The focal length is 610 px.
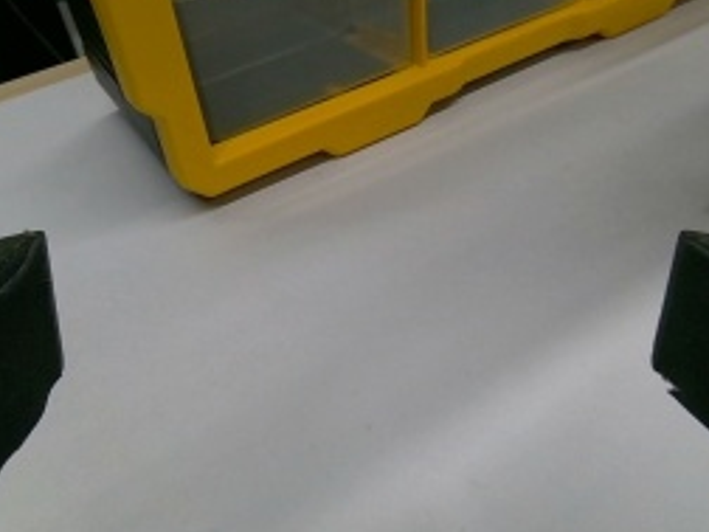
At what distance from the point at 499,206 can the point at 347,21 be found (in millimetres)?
108

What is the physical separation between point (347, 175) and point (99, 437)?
0.160 m

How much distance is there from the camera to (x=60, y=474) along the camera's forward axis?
0.606 feet

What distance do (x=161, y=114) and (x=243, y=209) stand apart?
5.9 centimetres

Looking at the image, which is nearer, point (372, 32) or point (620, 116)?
point (372, 32)

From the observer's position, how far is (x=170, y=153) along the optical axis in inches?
9.93

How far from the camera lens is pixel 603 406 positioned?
18.9cm

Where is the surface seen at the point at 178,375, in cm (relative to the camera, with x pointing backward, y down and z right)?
(-21.0, 3.8, -6.1)

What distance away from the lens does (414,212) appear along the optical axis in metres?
0.266

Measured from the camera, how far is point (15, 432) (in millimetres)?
79

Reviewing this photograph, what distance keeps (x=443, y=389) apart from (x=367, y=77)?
16.6 centimetres

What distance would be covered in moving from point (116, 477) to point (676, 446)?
0.537 feet

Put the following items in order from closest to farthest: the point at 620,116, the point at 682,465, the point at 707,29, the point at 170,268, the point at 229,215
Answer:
the point at 682,465, the point at 170,268, the point at 229,215, the point at 620,116, the point at 707,29

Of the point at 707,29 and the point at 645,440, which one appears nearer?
the point at 645,440

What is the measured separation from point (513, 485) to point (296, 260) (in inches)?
4.71

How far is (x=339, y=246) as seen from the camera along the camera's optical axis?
0.834 ft

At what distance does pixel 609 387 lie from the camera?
0.639 feet

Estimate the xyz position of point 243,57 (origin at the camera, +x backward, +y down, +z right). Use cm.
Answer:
(-25.6, -8.9, -4.8)

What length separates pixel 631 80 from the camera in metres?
0.336

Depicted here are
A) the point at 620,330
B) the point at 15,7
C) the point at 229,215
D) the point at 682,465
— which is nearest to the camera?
the point at 682,465

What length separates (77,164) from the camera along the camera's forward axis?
32.0 cm

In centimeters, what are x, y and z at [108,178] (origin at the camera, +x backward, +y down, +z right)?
(-30.6, -4.5, -12.7)

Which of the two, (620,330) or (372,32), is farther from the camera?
(372,32)
